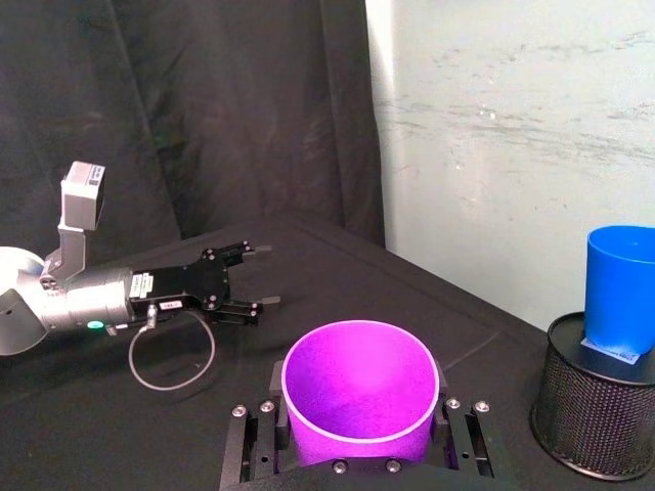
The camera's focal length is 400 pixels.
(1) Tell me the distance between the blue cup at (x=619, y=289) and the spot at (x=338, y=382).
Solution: 22.1 cm
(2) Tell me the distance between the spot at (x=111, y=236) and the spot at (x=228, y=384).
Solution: 49.0 cm
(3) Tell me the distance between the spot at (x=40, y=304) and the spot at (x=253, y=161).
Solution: 56.4 cm
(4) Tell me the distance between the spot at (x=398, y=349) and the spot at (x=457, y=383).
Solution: 29.3 cm
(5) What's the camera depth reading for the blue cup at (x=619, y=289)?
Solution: 27.0 cm
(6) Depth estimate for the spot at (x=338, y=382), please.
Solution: 16.7 cm
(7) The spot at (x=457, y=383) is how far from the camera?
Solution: 41.1 cm
